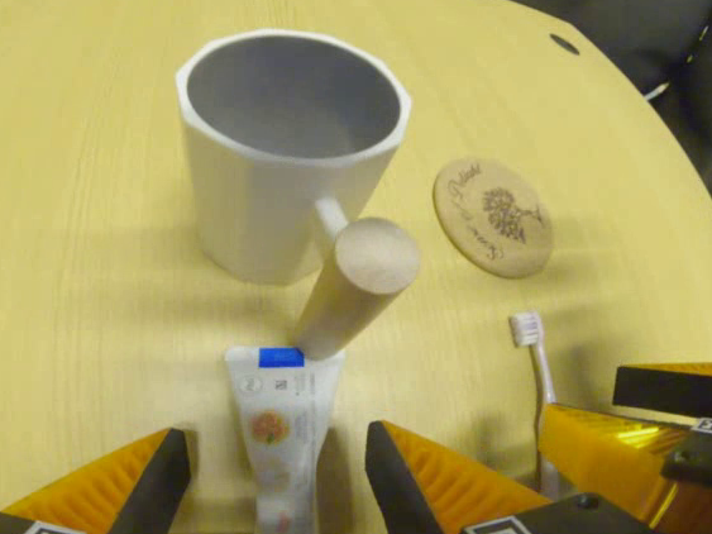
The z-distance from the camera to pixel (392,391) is 203 mm.
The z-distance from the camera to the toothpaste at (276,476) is 156 mm.
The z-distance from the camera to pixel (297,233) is 154 mm.
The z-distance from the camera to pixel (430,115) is 301 mm.
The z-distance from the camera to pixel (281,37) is 133 mm.
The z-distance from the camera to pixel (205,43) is 276 mm.
